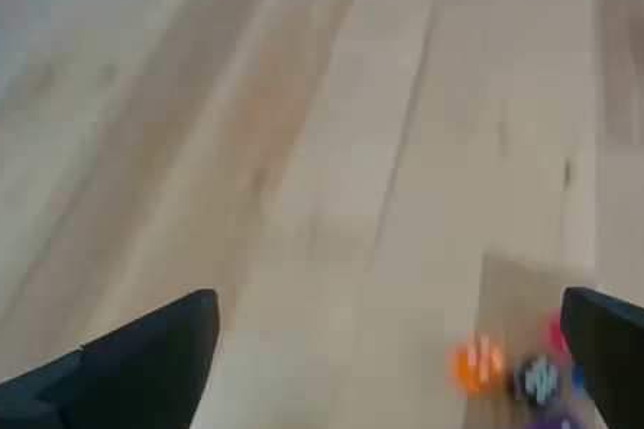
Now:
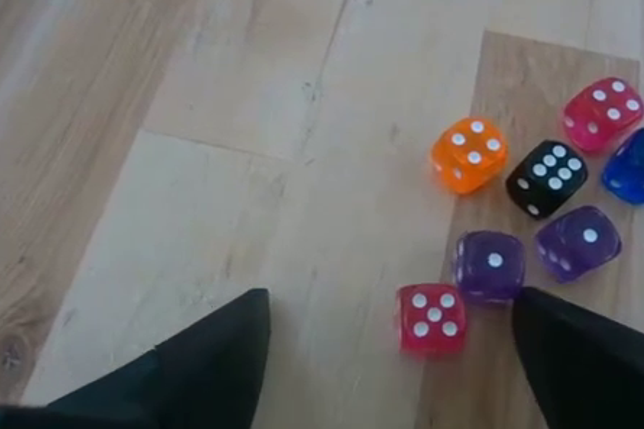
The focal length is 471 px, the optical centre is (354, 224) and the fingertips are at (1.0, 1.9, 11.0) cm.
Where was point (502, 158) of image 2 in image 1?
[502, 364]
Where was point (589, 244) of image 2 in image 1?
out of view
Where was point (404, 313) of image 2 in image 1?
out of view
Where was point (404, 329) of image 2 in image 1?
out of view
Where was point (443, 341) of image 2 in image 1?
out of view
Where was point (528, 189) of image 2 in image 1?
[522, 397]
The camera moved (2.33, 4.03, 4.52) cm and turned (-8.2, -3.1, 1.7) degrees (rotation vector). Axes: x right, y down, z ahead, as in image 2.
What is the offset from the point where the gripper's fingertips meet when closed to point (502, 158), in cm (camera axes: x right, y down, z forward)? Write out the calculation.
In image 1: (502, 364)
Lens distortion: small
Without the rotation = (502, 364) rotated by (8.2, 3.1, -1.7) degrees = (529, 290)
Shift in y = 290 − 158 = 132 px
Pixels from centre = 290 − 224 = 66 px
Depth = (focal length × move down − pixels from centre × move ahead) / shift = (471 × 4.03 − 66 × 4.52) / 132 = (1898.13 − 298.32) / 132 = 1599.81 / 132 = 12.1 cm
Right of the camera = (x − centre x) × depth / focal length = (502 − 354) × 12.1 / 471 = 3.8 cm
Down from the camera = (y − centre y) × depth / focal length = (158 − 224) × 12.1 / 471 = -1.7 cm
From the fingertips = (right, down, depth) − fingertips = (3.8, -1.7, 12.1) − (1.0, 1.9, 11.0) = (2.8, -3.6, 1.1) cm
Is that point where the fingertips would close? no
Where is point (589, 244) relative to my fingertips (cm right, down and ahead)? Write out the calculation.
In image 1: out of view, so can't triangulate
Estimated depth ≈ 10.3 cm
Right of the camera = (x − centre x) × depth / focal length = (589 − 354) × 10.3 / 471 = 5.1 cm
Down from the camera = (y − centre y) × depth / focal length = (244 − 224) × 10.3 / 471 = 0.4 cm
From the fingertips = (right, down, depth) − fingertips = (5.1, 0.4, 10.3) − (1.0, 1.9, 11.0) = (4.1, -1.5, -0.7) cm
Is that point where the fingertips would close? maybe
